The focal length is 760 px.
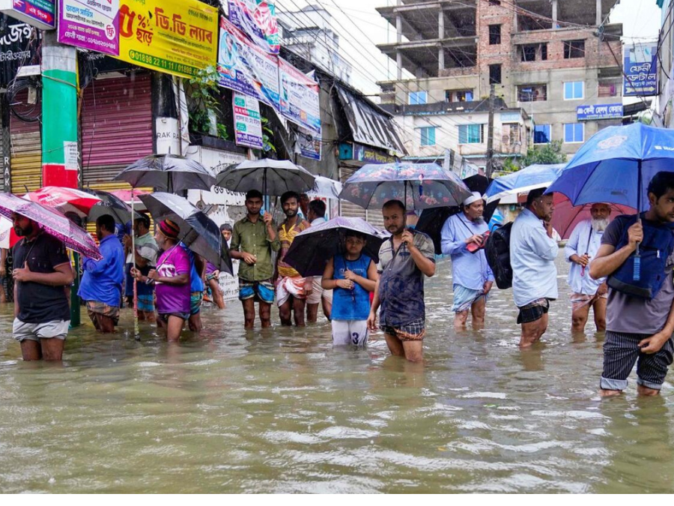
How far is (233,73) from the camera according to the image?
14.4 m

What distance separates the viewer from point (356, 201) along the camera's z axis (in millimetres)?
8365

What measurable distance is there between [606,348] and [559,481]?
1.54 m

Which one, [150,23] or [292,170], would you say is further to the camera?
[150,23]

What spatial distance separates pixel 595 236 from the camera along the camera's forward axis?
339 inches

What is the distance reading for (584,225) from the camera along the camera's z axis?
8752 millimetres

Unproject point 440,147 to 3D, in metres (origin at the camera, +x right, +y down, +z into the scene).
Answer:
(6.56, -6.68, 47.76)

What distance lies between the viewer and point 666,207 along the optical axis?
459 cm

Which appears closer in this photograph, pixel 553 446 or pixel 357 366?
pixel 553 446

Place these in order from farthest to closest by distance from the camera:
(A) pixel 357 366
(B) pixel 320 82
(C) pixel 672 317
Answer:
(B) pixel 320 82
(A) pixel 357 366
(C) pixel 672 317

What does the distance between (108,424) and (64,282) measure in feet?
7.37

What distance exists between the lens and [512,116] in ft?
157

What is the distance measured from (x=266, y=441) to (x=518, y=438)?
1.50 meters

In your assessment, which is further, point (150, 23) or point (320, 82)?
point (320, 82)

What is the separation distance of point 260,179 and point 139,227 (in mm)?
1740

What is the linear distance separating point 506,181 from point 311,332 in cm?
310

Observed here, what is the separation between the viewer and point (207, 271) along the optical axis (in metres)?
11.4

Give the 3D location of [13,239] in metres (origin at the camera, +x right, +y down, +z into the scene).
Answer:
(-4.94, -0.21, 11.79)

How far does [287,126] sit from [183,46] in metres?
4.68

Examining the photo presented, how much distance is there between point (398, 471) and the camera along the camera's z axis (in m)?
3.90

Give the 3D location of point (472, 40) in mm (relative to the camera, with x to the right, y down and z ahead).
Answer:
(10852, -16978, 60205)

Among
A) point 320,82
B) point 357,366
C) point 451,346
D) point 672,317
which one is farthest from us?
point 320,82

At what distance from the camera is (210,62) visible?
1369 cm
